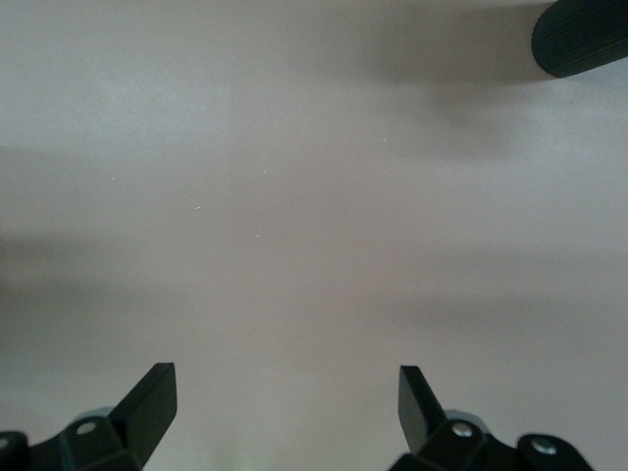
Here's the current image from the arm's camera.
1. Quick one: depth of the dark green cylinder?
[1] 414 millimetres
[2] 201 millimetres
1
